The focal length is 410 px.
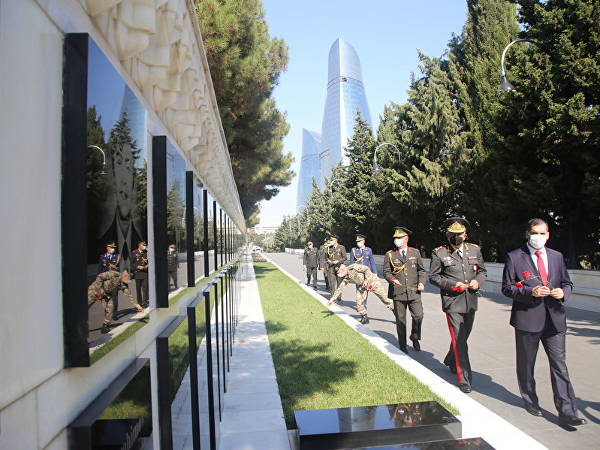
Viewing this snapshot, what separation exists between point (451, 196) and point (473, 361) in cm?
1333

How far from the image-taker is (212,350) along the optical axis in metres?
3.73

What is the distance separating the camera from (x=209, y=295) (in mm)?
3431

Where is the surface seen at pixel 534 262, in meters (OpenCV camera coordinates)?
(2.60, 0.42, 4.56)

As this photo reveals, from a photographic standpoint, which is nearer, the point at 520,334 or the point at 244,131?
the point at 520,334

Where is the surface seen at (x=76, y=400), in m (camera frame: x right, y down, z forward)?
(-0.55, 0.43, 1.01)

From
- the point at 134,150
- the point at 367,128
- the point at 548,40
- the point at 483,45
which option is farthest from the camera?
the point at 367,128

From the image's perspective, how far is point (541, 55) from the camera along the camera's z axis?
37.6 ft

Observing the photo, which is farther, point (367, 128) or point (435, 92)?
point (367, 128)

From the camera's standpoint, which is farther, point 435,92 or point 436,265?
point 435,92

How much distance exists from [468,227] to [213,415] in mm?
4751

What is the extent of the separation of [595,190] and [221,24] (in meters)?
9.85

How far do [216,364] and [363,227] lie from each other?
84.6ft

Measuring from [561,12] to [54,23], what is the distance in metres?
13.4

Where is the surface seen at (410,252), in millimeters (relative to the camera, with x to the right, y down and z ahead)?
(1965, 482, 7314)

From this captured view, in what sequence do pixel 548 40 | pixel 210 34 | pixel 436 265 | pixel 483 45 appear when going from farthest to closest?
pixel 483 45 → pixel 548 40 → pixel 210 34 → pixel 436 265

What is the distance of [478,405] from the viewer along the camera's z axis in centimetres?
457

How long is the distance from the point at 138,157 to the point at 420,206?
19.6 m

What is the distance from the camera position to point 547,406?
4.62 meters

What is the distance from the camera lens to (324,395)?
16.1 feet

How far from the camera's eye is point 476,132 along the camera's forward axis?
57.7ft

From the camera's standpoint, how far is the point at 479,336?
26.3 feet

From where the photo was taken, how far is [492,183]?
48.7 feet
